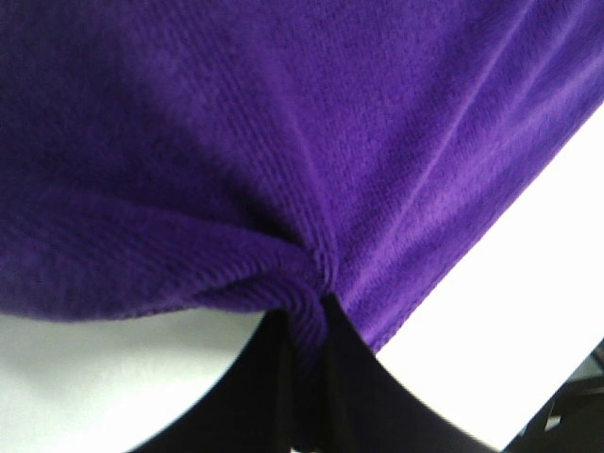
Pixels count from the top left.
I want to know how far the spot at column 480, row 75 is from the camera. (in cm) The camera is 13.1 cm from the spot at column 480, row 75.
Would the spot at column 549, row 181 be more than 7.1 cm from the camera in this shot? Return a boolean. True
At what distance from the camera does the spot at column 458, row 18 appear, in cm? It's 12.3 cm away.
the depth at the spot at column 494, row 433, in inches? It's 8.6 in away.
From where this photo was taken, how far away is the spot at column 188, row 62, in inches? I'd estimate 3.7 in.
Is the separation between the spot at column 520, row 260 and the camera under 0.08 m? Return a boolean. False
